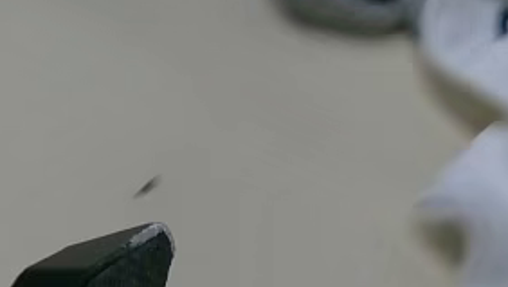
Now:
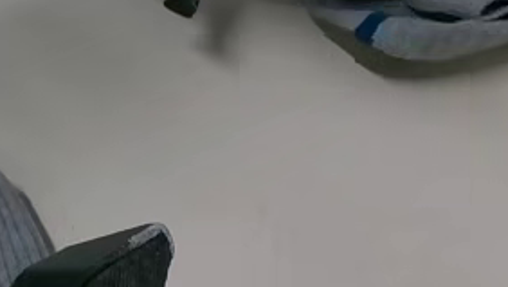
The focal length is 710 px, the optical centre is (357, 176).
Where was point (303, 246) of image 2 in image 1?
[127, 122]
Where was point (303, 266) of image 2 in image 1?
[122, 141]
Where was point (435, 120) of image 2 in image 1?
[296, 44]
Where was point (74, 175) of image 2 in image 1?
out of view
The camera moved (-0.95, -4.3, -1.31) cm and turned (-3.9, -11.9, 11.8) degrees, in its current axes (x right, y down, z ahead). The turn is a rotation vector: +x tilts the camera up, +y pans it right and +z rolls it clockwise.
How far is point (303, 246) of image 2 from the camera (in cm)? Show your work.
Match in image 1: (127, 122)
Lens distortion: small
With the camera's turn undone = (127, 122) rotated by (3.9, 11.9, -11.8) degrees = (269, 108)
Parallax in y = 108 - 246 = -138 px
Pixels from centre = 108 - 176 = -68 px
Depth = (focal length * move down - pixels from centre * move ahead) / parallax = (710 * (-4.3) - (-68) * (-1.31)) / (-138) = (-3053 - 89.08) / (-138) = -3142.08 / (-138) = 22.8 cm
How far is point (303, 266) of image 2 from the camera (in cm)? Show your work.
Match in image 1: (122, 141)
Lens distortion: small
With the camera's turn undone = (122, 141) rotated by (3.9, 11.9, -11.8) degrees = (269, 127)
Parallax in y = 127 - 266 = -139 px
Pixels from centre = 127 - 176 = -49 px
Depth = (focal length * move down - pixels from centre * move ahead) / parallax = (710 * (-4.3) - (-49) * (-1.31)) / (-139) = (-3053 - 64.19) / (-139) = -3117.19 / (-139) = 22.4 cm
